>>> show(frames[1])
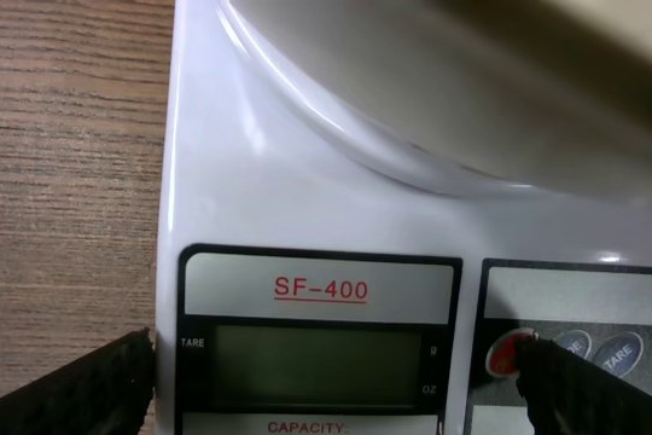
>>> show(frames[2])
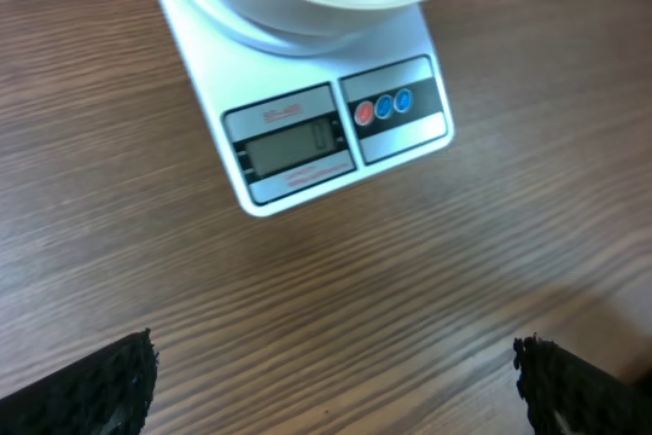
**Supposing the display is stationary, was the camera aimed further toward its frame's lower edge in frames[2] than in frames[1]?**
yes

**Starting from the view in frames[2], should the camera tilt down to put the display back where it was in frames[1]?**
no

